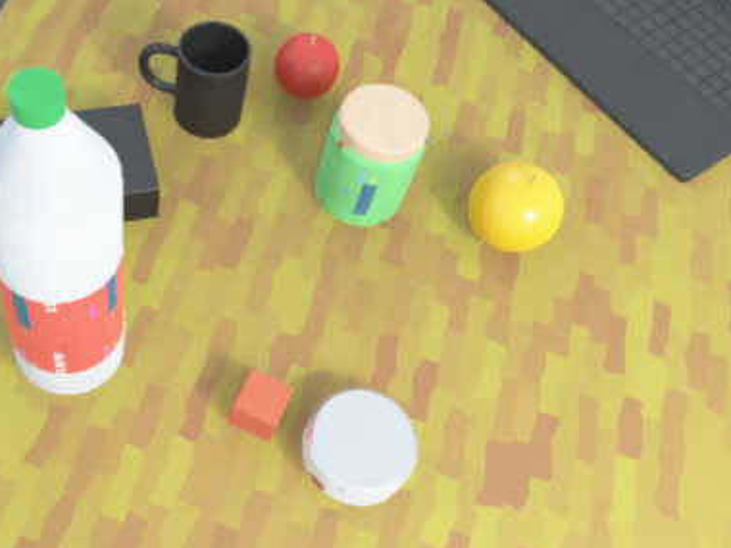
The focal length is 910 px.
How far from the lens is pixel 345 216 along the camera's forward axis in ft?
2.68

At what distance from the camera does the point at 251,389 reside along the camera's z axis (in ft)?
2.27

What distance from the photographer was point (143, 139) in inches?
30.47

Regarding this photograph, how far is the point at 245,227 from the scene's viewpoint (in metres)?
0.81

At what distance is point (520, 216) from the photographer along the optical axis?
797mm

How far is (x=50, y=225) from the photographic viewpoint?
49.2 cm

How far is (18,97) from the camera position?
17.52 inches

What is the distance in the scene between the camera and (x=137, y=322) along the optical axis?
73.5 cm
